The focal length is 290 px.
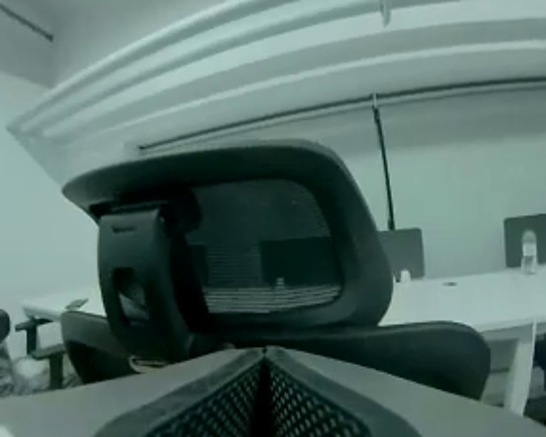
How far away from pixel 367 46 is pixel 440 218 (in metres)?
0.994

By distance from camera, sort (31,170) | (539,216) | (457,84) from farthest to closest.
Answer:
(31,170) > (457,84) > (539,216)

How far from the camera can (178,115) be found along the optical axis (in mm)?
1764

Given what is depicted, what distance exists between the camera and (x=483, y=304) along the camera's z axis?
2.634ft

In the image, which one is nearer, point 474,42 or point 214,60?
point 474,42

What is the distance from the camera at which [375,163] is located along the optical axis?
5.165 feet

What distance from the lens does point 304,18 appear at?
44.55 inches

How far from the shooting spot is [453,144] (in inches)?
55.73

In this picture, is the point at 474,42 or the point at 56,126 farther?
the point at 56,126

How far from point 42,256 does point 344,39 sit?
8.446 ft

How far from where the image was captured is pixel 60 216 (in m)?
2.088

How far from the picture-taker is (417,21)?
117.8 cm

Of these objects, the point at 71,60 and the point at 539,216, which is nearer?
the point at 539,216

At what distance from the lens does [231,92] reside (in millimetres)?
1642

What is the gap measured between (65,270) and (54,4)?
2.438 metres

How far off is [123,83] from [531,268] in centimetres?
227.6

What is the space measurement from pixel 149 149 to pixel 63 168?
881 millimetres

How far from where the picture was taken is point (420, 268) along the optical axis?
4.019 feet

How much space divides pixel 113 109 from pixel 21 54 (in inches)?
53.10

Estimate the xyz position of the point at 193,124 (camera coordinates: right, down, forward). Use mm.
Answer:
(-523, -619, 1818)

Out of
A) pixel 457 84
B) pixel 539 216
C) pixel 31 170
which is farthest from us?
pixel 31 170

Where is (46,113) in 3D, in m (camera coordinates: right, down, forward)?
(-1.638, -0.760, 1.703)

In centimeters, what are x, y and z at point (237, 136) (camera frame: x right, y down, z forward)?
(-23.1, -53.9, 183.9)
